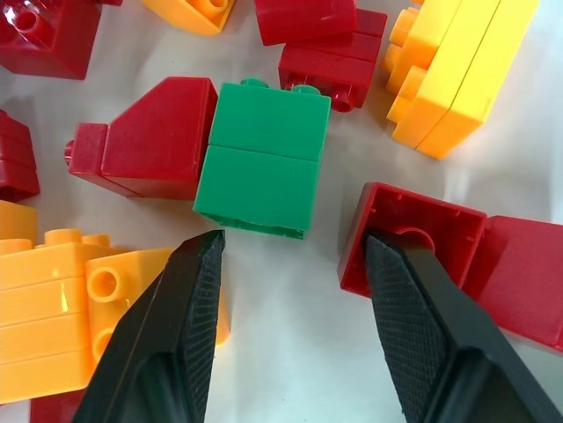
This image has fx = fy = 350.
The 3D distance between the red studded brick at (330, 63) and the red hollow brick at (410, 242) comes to 5.8 cm.
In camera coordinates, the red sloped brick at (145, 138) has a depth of 9.5 cm.
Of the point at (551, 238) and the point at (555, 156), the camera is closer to the point at (551, 238).
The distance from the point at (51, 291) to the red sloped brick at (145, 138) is 4.6 cm.
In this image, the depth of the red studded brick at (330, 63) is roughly 10.5 cm.
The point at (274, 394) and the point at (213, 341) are 2.9 cm apart.
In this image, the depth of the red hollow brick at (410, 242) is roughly 9.2 cm.
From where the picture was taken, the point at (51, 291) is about 8.7 cm away.
